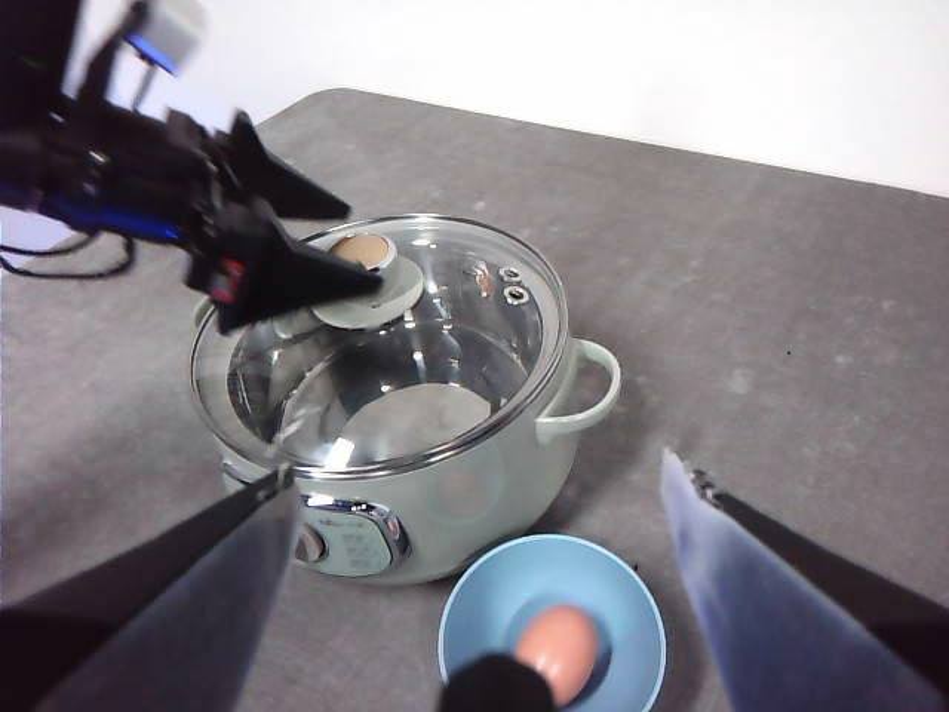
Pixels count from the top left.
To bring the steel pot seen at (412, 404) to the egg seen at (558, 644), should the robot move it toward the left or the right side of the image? right
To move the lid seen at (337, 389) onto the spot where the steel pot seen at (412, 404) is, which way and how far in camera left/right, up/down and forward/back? 58mm to the right; 13mm down; 16mm forward
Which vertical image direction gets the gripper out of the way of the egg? up
